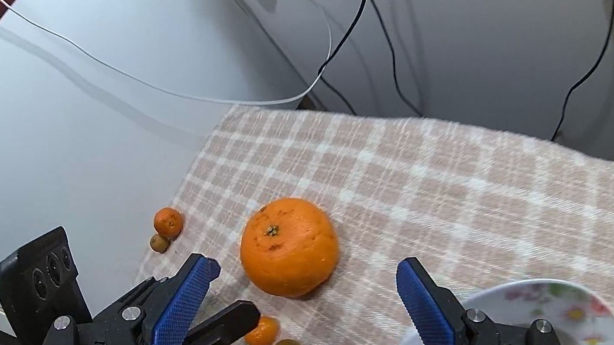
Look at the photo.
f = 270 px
how wide would u say the large round orange near column 288, row 241 is
Answer in a sentence. Side to side, the width of the large round orange near column 288, row 241 is about 0.070 m.
distance from the large round orange near column 288, row 241 to the pink-and-white checked cloth near column 487, row 207? Answer in a sentence. In the real scene, the large round orange near column 288, row 241 and the pink-and-white checked cloth near column 487, row 207 are separated by 0.141 m, point to point.
